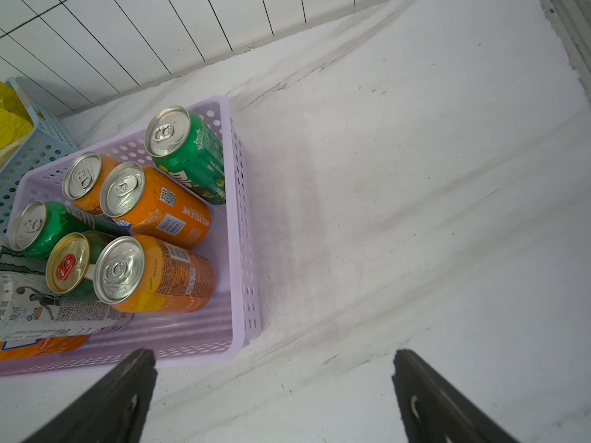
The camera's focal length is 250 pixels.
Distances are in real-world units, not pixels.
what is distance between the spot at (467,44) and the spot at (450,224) 21.4 centimetres
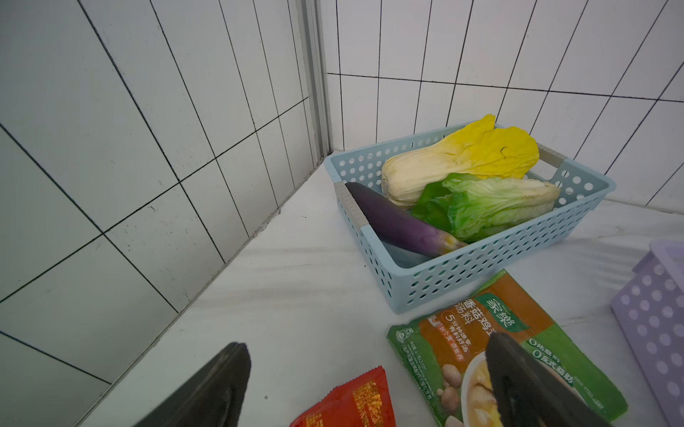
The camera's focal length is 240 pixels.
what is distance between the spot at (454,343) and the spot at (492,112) 35.2 centimetres
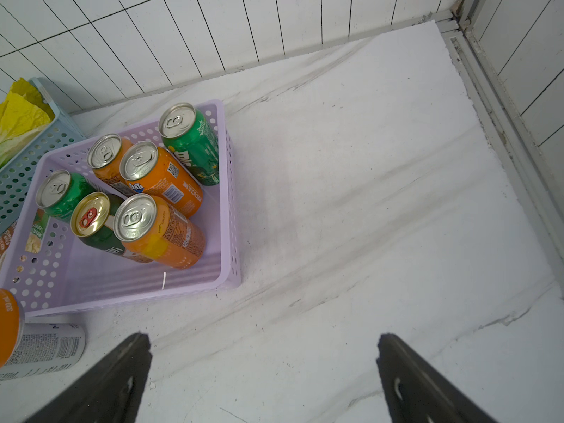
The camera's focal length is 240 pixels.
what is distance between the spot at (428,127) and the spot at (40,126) 72.6 centimetres
